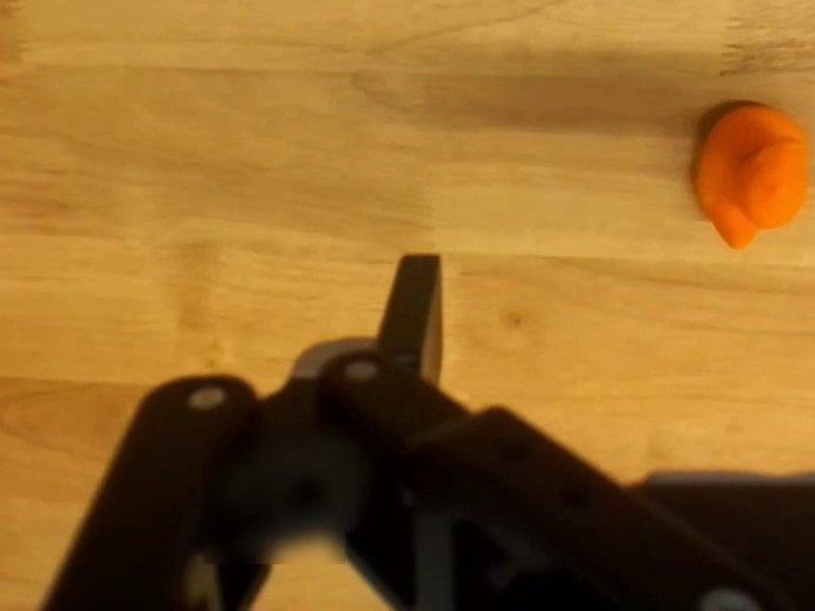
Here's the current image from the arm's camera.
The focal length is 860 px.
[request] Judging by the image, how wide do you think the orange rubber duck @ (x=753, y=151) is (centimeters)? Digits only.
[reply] 4.3
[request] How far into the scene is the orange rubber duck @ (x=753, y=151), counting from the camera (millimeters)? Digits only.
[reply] 291
